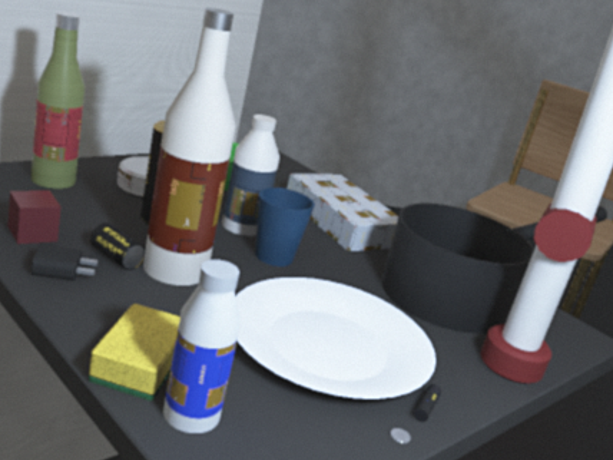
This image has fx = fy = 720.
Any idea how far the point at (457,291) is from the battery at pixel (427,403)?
About 18.8 cm
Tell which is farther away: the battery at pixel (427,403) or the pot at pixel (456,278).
The pot
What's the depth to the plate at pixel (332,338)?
About 77.3 cm
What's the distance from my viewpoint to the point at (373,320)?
About 81.9 cm
